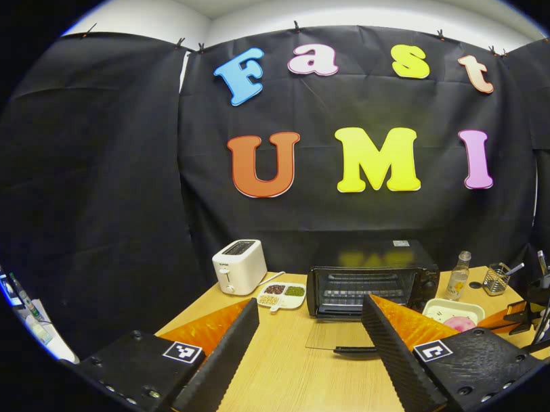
What is the direct line distance between the divided snack tray @ 282,293 and the white toaster @ 238,266?
Answer: 16.6 centimeters
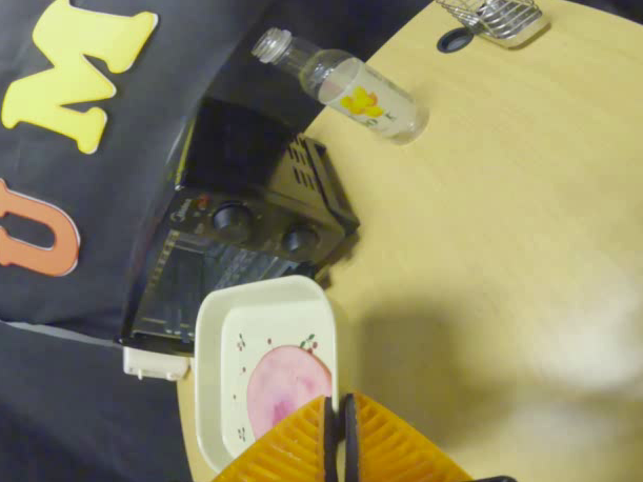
What is the direct line distance between the white dish @ 260,365 and the spot at pixel 483,457?
Answer: 17.6 centimeters
